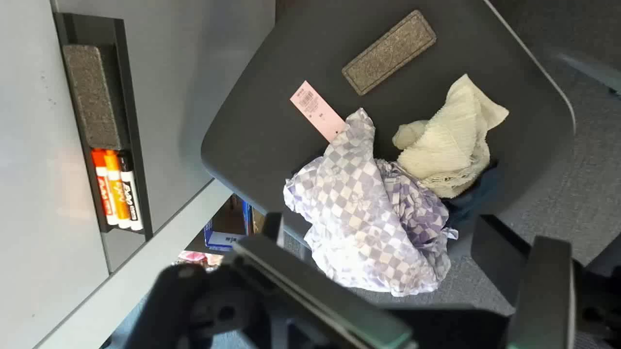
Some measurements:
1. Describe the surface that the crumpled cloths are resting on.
A dark, smooth seat-like surface
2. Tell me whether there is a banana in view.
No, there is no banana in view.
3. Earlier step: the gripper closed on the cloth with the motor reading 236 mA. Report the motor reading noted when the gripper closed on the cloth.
The motor reading was 236 mA.
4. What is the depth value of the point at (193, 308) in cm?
The point at (193, 308) has a depth from the camera of 9.0 cm.
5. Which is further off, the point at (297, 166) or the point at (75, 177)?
Seen from the camera, of the point at (297, 166) and the point at (75, 177) the further one is the point at (297, 166).
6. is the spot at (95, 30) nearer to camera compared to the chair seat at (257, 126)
yes
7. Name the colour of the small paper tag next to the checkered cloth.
Pink
